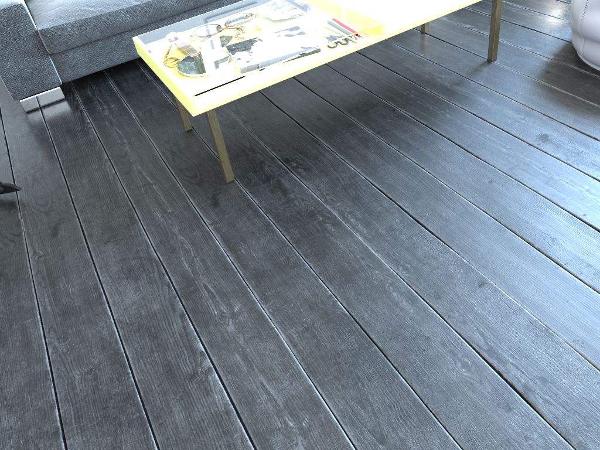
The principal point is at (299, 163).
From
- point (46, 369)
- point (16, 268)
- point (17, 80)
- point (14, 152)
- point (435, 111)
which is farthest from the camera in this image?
point (17, 80)

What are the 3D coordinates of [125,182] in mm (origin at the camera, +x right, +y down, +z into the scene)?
(-635, 69, 1874)

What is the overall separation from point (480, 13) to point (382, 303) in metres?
1.85

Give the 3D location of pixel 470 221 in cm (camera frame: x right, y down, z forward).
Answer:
(49, 17, 148)

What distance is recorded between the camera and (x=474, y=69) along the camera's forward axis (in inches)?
85.3

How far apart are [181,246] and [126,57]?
133 centimetres

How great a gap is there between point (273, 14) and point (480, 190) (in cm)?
1015

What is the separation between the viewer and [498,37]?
2145 mm

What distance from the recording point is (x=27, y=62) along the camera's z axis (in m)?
2.32

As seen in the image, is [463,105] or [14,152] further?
[14,152]

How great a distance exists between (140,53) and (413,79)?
1.10 meters

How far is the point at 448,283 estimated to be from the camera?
1.32 m

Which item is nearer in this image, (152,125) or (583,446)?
(583,446)

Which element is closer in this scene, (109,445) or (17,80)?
(109,445)

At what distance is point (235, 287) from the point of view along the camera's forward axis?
4.63 ft

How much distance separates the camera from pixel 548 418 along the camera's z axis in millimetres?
1029

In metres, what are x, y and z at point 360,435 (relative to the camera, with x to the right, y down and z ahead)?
(0.12, 0.56, 1.05)

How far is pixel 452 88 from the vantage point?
6.80ft

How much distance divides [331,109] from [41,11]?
4.82 feet

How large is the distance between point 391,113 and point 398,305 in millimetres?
900

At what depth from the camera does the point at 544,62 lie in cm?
213

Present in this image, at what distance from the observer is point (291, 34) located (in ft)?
36.0

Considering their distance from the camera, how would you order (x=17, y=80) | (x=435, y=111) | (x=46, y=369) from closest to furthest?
1. (x=46, y=369)
2. (x=435, y=111)
3. (x=17, y=80)
